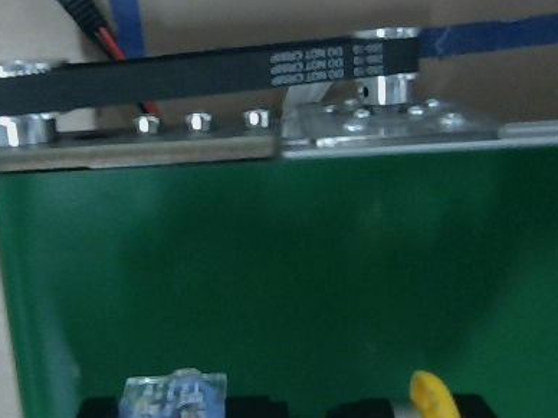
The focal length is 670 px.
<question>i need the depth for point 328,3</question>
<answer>Roughly 21.7 cm</answer>
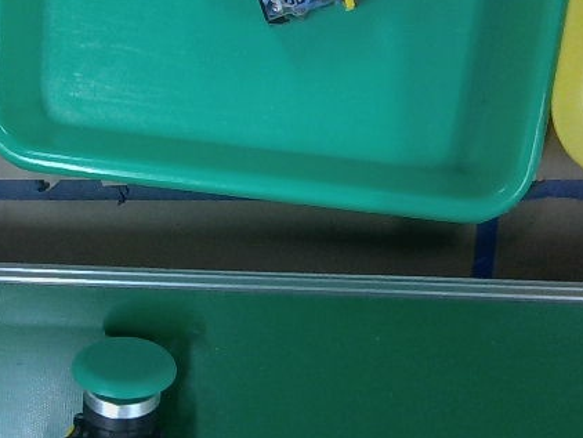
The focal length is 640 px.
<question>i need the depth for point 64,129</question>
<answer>Roughly 30.4 cm</answer>
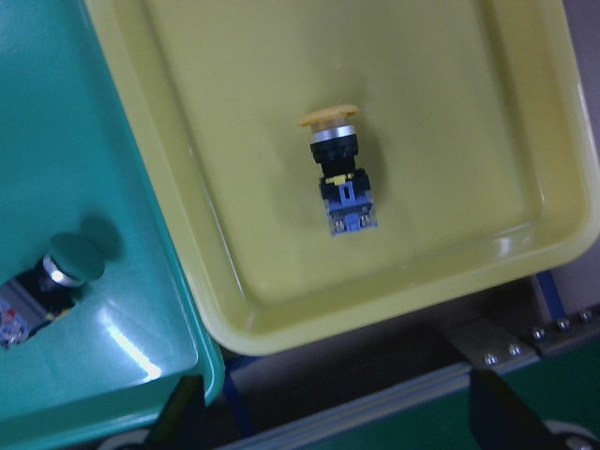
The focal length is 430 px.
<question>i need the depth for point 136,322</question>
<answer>Roughly 30.4 cm</answer>
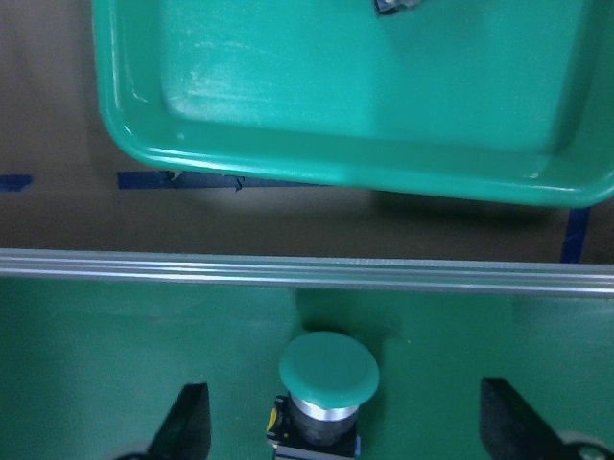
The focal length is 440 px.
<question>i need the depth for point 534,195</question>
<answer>Roughly 20.7 cm</answer>
